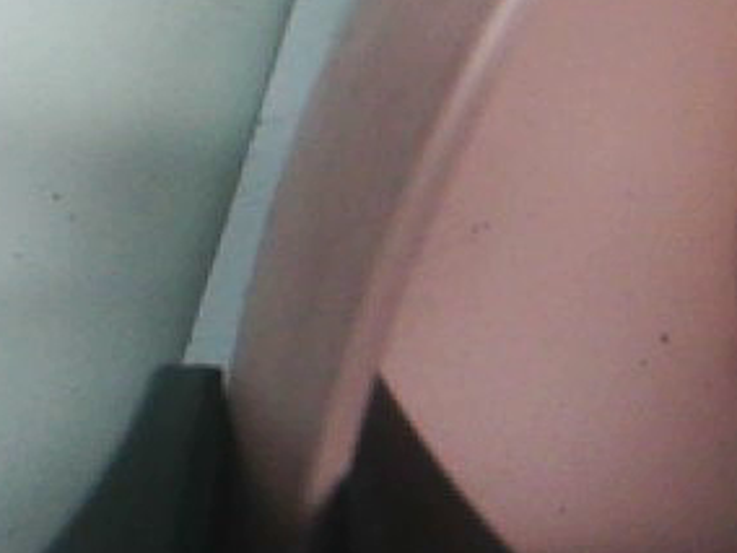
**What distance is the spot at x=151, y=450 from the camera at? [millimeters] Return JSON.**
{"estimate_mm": 98}

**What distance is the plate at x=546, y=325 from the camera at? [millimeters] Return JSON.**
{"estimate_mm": 138}

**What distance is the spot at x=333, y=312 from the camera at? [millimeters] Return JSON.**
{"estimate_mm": 94}

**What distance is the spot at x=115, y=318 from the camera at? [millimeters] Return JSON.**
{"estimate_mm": 208}

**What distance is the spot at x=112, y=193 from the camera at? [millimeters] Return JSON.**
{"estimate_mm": 201}

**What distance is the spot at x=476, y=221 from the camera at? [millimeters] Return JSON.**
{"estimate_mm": 127}

